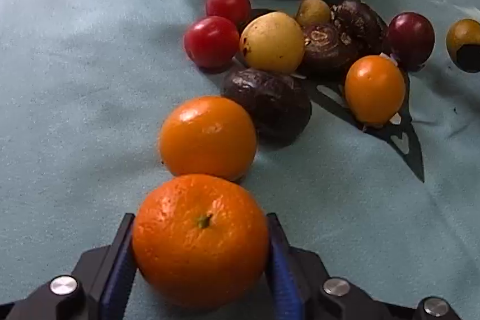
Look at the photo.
the yellow fruit at 271,44 is the destination; in depth from the camera, the orange at 200,231 goes farther
In this shot, the vertical image direction of the orange at 200,231 with respect to the yellow fruit at 271,44 is down.
